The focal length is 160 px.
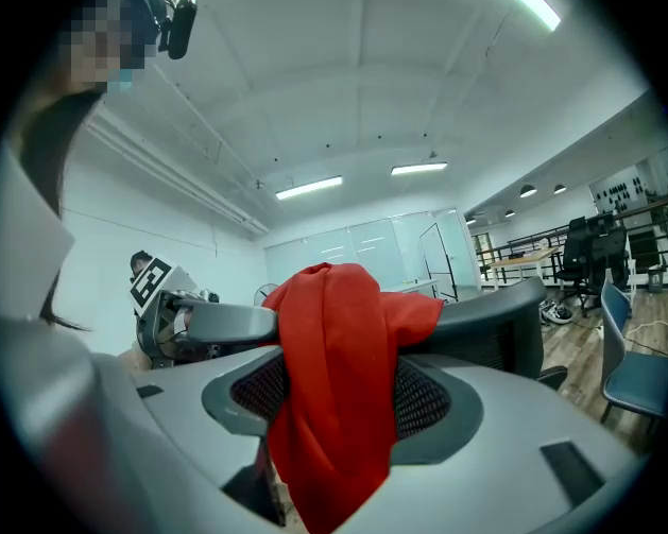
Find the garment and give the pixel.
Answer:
(335, 333)

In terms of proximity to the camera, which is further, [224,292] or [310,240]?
[310,240]

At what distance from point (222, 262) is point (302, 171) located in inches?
97.17

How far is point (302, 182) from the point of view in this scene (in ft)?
11.330

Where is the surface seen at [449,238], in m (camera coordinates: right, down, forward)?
(3.191, -0.787, 3.813)

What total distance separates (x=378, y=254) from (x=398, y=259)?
520 mm

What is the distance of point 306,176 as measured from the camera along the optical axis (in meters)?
3.289

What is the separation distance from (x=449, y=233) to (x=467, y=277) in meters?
1.366

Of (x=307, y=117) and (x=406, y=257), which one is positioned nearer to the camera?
(x=307, y=117)

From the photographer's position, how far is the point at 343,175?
3.503 meters

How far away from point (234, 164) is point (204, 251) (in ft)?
5.771

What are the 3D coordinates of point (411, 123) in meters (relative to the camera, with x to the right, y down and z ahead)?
(1.549, -2.879, 2.367)

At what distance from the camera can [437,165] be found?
249.9 centimetres

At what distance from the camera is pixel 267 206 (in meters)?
3.881

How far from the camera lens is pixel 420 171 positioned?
3.609 meters

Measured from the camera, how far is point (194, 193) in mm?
1768

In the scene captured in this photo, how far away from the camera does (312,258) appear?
12.716 feet

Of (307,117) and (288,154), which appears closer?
(307,117)
